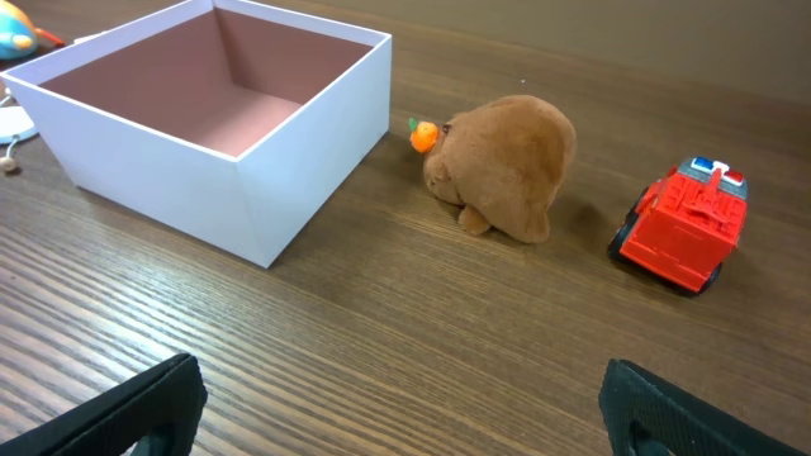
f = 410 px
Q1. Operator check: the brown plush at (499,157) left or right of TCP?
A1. right

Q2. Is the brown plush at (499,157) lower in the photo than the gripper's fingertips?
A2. no

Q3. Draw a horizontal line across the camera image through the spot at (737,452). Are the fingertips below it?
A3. no

